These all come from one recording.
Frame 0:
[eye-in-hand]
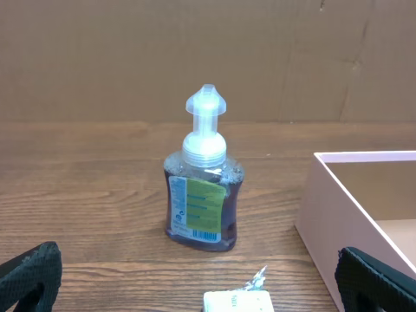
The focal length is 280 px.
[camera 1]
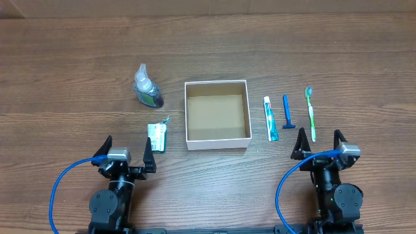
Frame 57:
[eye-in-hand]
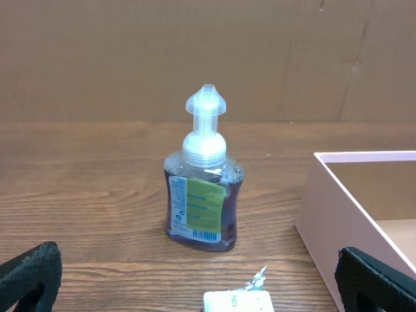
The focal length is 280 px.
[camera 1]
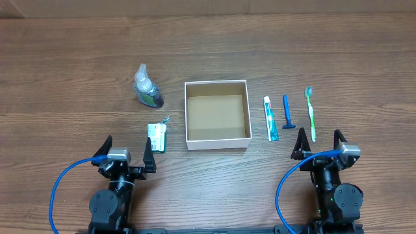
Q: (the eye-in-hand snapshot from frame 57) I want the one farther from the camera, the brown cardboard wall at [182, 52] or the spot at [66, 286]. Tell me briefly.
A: The brown cardboard wall at [182, 52] is farther.
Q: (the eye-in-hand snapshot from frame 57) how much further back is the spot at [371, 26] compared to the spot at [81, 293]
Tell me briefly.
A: Around 29.4 cm deeper.
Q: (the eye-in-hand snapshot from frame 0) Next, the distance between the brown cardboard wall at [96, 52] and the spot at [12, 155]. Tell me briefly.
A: Estimated: 23.8 cm.
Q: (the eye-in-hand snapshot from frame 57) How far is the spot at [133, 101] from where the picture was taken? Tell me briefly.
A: Maybe 58.0 cm.
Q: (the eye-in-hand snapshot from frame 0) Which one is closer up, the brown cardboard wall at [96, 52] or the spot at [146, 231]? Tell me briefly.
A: The spot at [146, 231].
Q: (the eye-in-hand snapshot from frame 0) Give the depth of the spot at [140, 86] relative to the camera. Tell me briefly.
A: That's 56.7 cm.
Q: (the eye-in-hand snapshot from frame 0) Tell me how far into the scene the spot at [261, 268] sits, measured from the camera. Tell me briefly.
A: Approximately 29.4 cm.
